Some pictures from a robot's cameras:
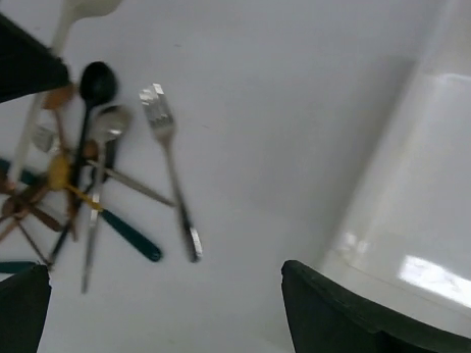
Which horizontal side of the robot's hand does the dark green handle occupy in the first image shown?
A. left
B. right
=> A
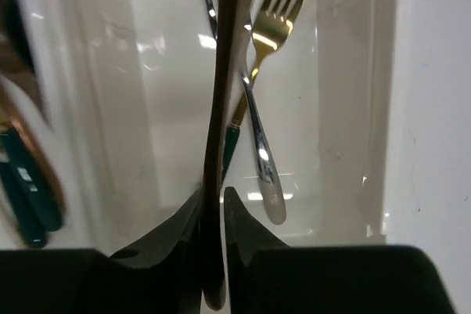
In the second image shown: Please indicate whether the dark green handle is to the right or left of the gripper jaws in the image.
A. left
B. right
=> A
